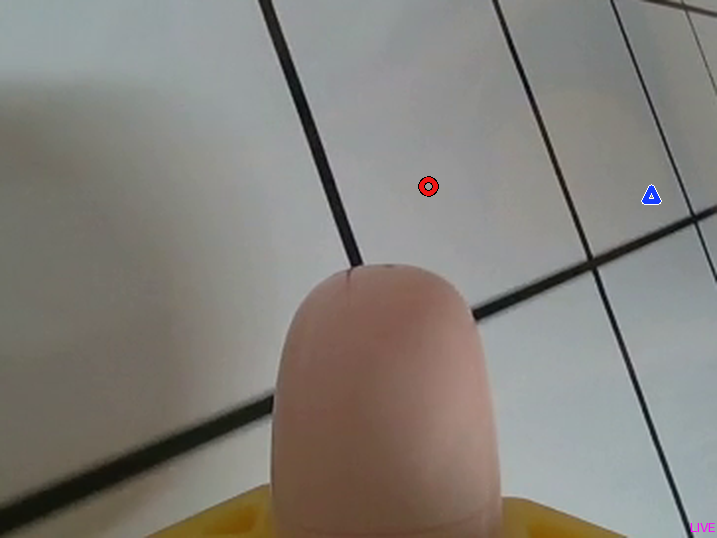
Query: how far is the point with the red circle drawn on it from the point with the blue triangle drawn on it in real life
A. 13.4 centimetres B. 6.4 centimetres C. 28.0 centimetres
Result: A
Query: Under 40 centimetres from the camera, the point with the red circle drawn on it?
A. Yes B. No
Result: A
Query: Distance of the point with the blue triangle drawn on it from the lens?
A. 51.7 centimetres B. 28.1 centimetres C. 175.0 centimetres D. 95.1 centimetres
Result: B
